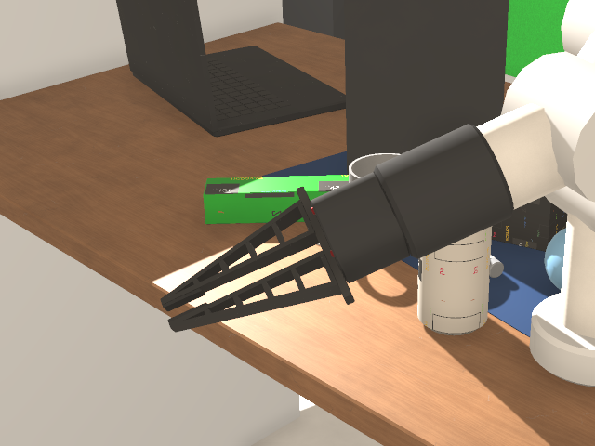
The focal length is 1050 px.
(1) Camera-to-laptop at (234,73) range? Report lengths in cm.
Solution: The laptop at (234,73) sits about 159.0 centimeters away.
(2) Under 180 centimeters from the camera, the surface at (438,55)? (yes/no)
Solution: yes
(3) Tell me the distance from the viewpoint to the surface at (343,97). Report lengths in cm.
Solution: I'd estimate 147.8 centimeters.
